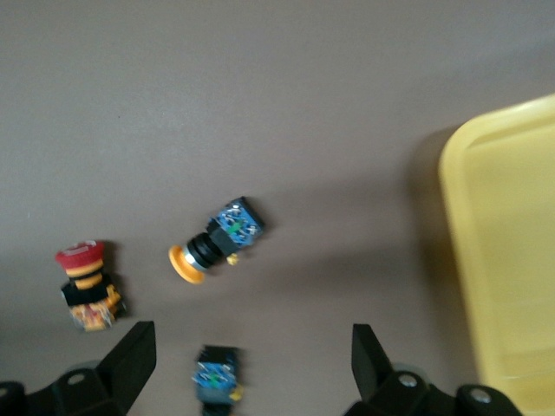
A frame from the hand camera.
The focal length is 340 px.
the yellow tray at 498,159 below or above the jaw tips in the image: above
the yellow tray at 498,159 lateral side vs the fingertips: right
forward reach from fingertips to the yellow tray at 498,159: 118 millimeters
